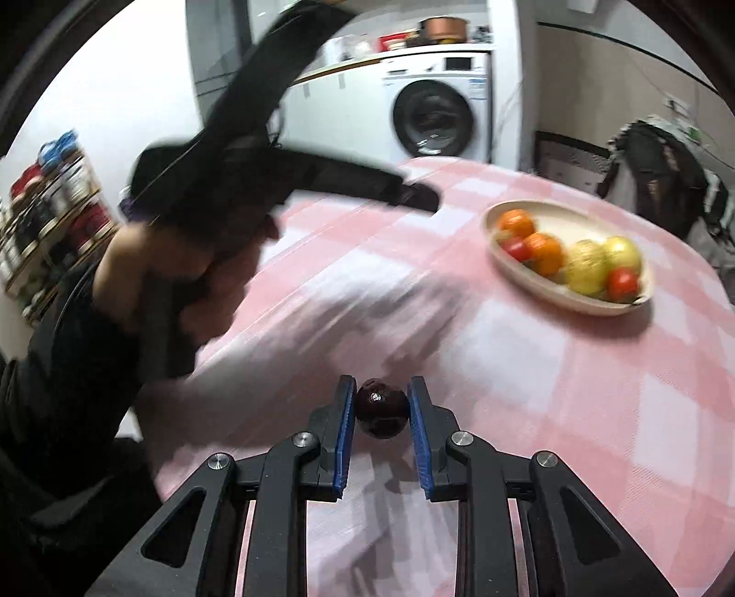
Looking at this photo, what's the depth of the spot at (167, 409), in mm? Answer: 165 millimetres
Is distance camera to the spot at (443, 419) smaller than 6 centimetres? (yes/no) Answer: no
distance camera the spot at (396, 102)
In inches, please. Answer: 45.4 inches
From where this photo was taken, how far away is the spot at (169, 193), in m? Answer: 0.077 metres
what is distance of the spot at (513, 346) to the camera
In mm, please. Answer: 181 millimetres
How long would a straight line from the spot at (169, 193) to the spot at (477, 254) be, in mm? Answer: 258 millimetres
